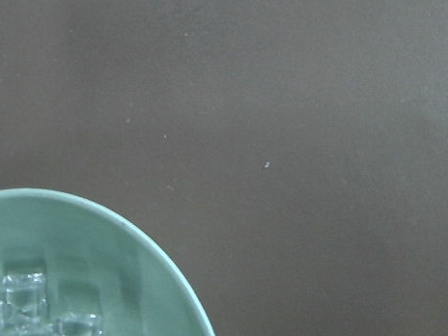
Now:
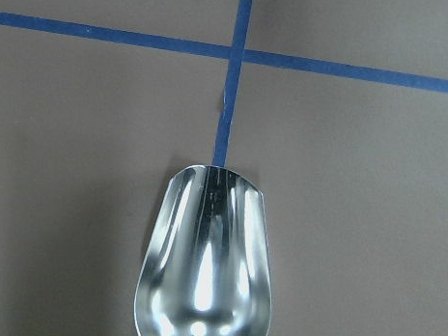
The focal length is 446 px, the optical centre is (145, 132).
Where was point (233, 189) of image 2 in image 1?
out of view
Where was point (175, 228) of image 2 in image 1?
out of view
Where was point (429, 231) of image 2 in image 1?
out of view
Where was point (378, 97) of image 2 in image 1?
out of view
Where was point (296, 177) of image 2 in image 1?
out of view
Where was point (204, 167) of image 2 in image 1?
out of view
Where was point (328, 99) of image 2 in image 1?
out of view
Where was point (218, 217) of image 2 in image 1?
out of view
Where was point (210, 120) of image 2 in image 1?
out of view
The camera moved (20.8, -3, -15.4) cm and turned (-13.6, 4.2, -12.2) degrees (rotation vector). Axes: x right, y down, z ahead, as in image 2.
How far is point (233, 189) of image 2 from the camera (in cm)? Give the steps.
Match in image 1: out of view, so can't triangulate
Estimated depth ≈ 33.8 cm
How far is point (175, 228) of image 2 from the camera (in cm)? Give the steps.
Match in image 1: out of view, so can't triangulate
Estimated depth ≈ 33.4 cm
